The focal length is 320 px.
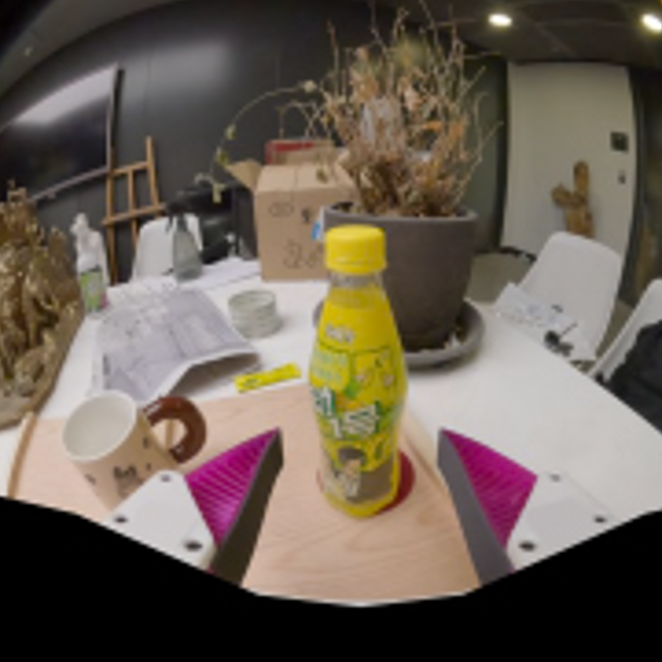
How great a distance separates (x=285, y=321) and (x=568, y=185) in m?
3.67

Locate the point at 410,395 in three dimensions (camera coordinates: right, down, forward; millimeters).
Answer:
(98, 81, 389)

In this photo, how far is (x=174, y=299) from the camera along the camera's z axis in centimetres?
64.6

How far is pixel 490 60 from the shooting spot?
235.5 centimetres

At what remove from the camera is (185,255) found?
2.495ft

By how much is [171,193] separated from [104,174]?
584 millimetres

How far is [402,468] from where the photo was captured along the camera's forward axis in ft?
0.94

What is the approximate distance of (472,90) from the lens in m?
2.49

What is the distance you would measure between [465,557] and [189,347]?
18.12 inches

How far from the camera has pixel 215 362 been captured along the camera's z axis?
470 mm

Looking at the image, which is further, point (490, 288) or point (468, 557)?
point (490, 288)

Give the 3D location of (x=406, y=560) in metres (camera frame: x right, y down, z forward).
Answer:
(0.054, 0.185, 0.202)

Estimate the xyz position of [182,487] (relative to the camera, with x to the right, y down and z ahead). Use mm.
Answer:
(-55, 56, 97)

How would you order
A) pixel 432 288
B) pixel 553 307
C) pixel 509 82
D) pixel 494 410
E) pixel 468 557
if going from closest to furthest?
1. pixel 468 557
2. pixel 494 410
3. pixel 432 288
4. pixel 553 307
5. pixel 509 82

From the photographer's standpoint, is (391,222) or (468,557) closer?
(468,557)

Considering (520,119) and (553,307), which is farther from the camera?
(520,119)

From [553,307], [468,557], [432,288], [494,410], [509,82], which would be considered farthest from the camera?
[509,82]

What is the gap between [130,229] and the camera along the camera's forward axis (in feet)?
6.38

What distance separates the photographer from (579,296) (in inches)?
38.46

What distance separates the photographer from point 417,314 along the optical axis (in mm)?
411

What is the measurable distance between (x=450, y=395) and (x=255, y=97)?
2.41m

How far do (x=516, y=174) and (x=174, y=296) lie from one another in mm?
4048

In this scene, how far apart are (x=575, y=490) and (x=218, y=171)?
245.2 centimetres
